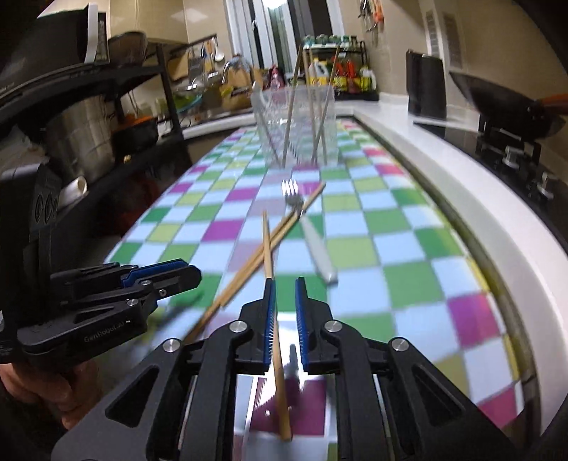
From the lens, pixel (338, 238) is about 230 mm away.
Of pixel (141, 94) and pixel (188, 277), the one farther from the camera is pixel (141, 94).
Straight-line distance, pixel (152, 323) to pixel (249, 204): 210 mm.
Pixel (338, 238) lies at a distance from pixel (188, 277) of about 155 mm.
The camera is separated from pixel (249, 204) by 316 mm.
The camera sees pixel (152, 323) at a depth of 168 mm.
